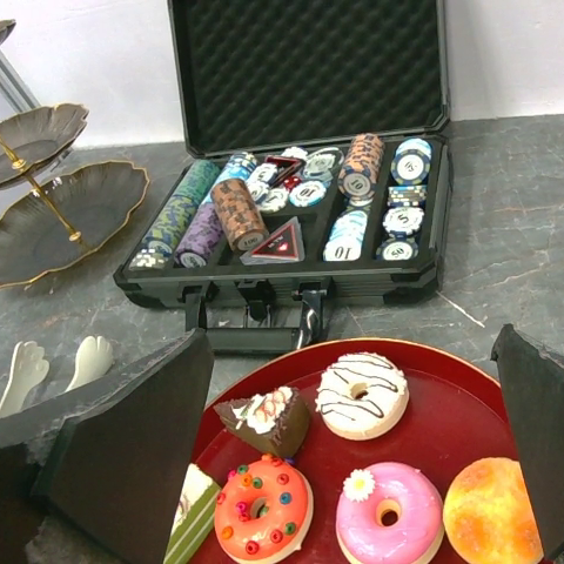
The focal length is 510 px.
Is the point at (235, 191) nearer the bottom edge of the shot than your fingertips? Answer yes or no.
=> No.
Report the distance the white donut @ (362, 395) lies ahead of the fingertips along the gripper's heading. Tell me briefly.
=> The white donut @ (362, 395): 10.3 centimetres.
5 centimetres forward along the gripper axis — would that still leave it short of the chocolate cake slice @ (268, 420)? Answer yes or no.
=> Yes
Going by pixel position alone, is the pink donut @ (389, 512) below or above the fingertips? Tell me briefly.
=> The pink donut @ (389, 512) appears below the fingertips in the 2D image.
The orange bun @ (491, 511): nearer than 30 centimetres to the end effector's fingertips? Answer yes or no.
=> Yes
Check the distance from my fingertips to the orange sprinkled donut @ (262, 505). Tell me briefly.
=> About 25.3 centimetres straight-line.
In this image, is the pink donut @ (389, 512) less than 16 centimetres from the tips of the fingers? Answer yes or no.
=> No
